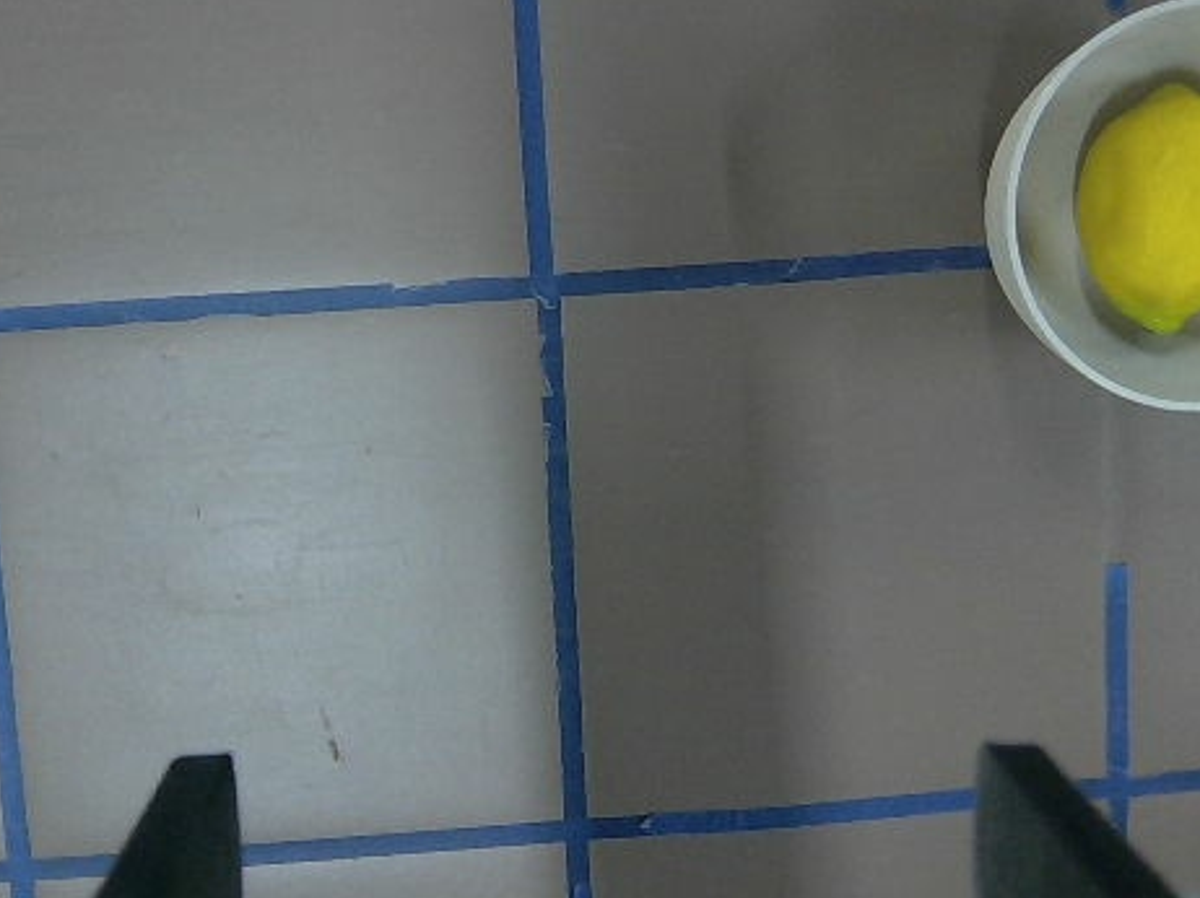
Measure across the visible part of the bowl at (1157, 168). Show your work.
Physical size ≈ 14.5 cm
Opposite edges: (1157, 6), (1157, 406)
Size in the image = 406 - 6 = 400 px
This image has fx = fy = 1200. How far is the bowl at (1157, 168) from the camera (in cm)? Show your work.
Distance from the camera = focal length * physical size / size in the image = 1200 * 14.5 / 400 = 43.5 cm
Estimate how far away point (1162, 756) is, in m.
0.530
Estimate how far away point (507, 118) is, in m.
0.492
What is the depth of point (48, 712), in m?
0.512
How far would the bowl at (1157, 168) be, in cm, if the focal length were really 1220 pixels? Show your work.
Distance from the camera = focal length * physical size / size in the image = 1220 * 14.5 / 400 = 44.2 cm
